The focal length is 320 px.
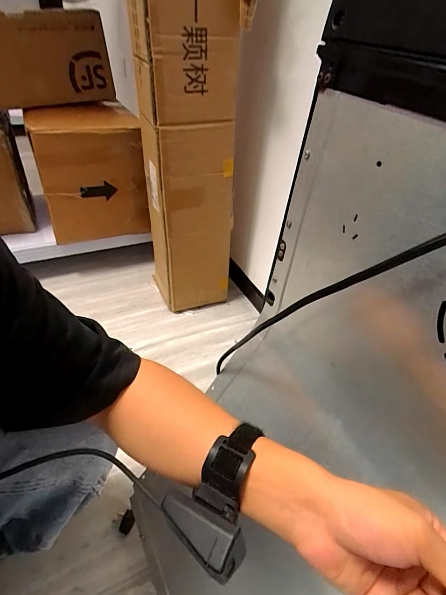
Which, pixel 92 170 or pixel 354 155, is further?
pixel 92 170

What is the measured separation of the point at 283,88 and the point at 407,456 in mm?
835

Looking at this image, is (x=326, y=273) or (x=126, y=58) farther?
(x=126, y=58)

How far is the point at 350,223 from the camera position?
0.880 feet

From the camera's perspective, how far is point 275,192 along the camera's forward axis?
4.285 ft

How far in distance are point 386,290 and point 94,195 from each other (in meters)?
0.932

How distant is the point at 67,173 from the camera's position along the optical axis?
2.960 ft

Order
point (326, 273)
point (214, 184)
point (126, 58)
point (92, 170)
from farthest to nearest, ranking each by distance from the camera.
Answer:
point (126, 58), point (92, 170), point (214, 184), point (326, 273)

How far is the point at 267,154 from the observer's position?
1141 mm

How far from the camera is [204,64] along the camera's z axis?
68.2 cm

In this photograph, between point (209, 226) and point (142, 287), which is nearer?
point (209, 226)

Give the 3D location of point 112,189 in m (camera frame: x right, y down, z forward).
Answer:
(-0.337, -0.330, 0.978)

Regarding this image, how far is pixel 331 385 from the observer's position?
33.9 centimetres

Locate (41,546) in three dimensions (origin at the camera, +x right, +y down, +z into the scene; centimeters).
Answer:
(-20.5, 28.1, 36.2)

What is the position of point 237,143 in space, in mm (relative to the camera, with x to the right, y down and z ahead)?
(53, -557, 1162)

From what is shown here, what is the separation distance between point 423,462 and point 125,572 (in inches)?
22.28

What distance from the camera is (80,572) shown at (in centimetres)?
55.5

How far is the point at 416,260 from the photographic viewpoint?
22.2cm

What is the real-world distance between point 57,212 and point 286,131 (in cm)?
75.2

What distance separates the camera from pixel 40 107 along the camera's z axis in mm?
903

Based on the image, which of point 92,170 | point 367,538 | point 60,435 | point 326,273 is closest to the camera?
point 367,538

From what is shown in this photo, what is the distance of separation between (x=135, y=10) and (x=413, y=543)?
2.913 ft

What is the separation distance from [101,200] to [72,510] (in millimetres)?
861
